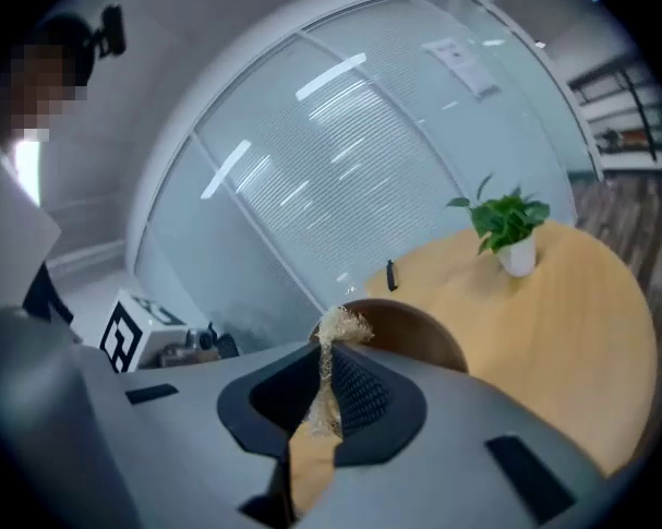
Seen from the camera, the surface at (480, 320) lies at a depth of 26.8 cm.
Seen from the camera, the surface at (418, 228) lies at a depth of 84.2 cm.
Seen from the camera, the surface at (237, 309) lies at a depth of 123.2 cm.
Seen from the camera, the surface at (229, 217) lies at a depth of 100.8 cm.
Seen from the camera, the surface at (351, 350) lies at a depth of 9.1 cm.
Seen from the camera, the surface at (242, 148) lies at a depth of 85.6 cm.
